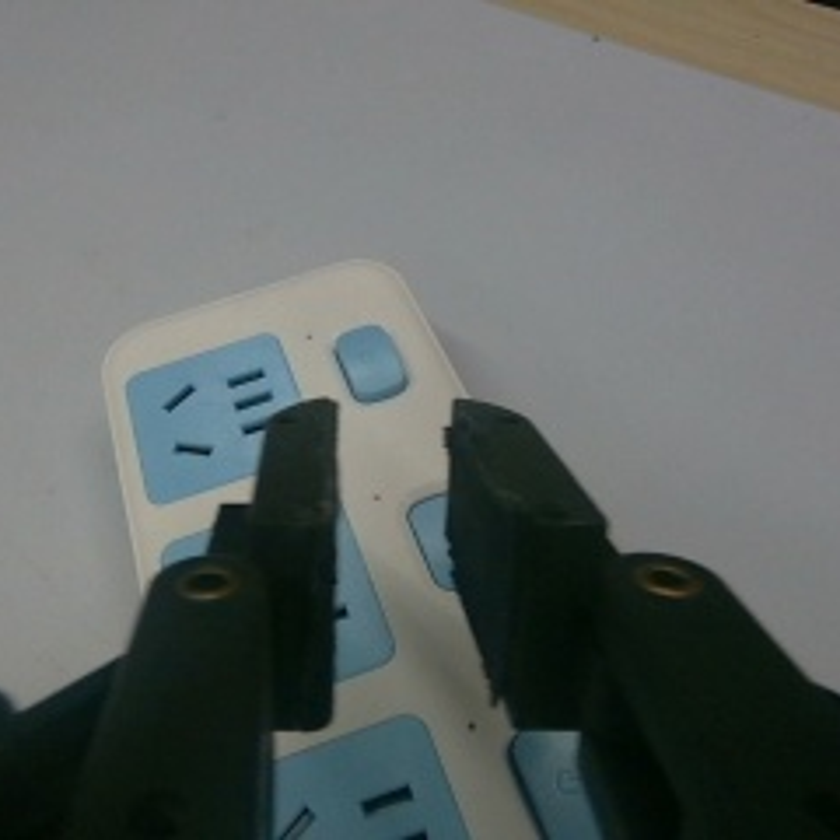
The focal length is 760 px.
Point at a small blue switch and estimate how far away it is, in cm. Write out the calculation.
Position in the image: (372, 362)
Edge pixels: (343, 376), (398, 351)
Apparent size = sqrt((398 - 343)**2 + (376 - 351)**2) = 60 px
Physical size ~ 1.2 cm
Distance = focal length * physical size / apparent size = 760 * 1.2 / 60 = 15.2 cm
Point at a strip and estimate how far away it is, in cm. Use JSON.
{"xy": [218, 421], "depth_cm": 15.2}
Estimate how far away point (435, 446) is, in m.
0.143
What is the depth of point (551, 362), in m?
0.186
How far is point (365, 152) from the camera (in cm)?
24.2
